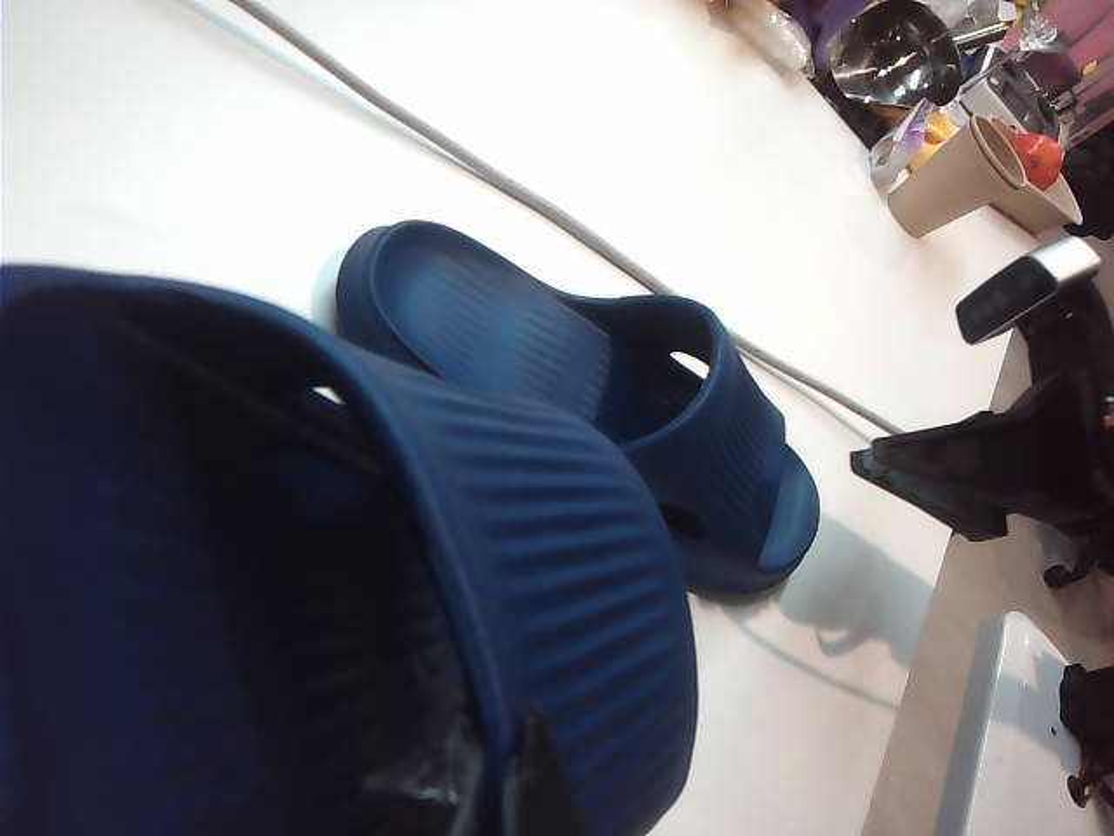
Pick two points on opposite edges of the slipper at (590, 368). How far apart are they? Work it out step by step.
Real size ≈ 26.9 cm
Endpoints: (394, 226), (815, 532)
Size in pixels = √((815 - 394)² + (532 - 226)²) = 520 px
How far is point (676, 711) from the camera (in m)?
0.138
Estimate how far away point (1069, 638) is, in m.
2.088
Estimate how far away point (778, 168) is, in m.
0.673
